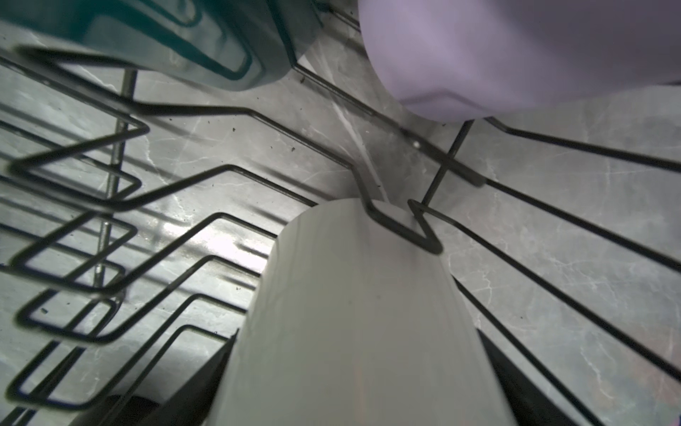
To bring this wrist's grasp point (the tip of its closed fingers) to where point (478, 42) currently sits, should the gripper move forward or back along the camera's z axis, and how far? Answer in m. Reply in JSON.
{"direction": "back", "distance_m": 0.045}

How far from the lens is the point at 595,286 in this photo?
0.187 meters

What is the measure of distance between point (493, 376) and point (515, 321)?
15.4cm

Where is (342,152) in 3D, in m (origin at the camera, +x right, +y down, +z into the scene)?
(-0.008, -0.029, 0.139)

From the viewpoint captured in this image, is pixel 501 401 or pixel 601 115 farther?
pixel 601 115

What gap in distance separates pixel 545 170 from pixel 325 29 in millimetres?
154

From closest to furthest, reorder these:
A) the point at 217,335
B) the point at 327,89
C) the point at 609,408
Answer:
the point at 327,89, the point at 217,335, the point at 609,408

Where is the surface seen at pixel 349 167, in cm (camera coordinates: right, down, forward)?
(-0.4, -2.1, 14.1)

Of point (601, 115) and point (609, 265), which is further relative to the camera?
point (609, 265)

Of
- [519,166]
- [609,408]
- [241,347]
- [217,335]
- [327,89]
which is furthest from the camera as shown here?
[609,408]

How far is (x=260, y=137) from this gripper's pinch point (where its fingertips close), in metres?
0.108

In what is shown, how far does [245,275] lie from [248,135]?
88mm

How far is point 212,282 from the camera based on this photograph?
16.1cm

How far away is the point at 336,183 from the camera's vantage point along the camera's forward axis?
144 mm

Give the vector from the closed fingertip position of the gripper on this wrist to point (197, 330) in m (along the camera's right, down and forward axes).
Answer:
(-0.115, 0.035, 0.078)

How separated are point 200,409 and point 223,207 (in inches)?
3.95

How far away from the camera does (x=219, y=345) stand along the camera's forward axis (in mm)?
179

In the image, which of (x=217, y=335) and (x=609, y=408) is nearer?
(x=217, y=335)

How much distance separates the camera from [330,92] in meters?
0.128

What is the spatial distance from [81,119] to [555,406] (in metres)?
0.224

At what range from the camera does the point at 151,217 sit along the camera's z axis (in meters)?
0.143

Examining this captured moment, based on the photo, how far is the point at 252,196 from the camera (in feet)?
0.469

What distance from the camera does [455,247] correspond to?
166 mm

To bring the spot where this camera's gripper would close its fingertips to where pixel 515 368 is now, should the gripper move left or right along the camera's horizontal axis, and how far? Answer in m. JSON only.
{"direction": "right", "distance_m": 0.050}

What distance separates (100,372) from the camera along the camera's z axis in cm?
17.9

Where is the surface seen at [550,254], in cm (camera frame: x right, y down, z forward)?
(14.1, 3.3, 17.4)

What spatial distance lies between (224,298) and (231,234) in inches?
1.88
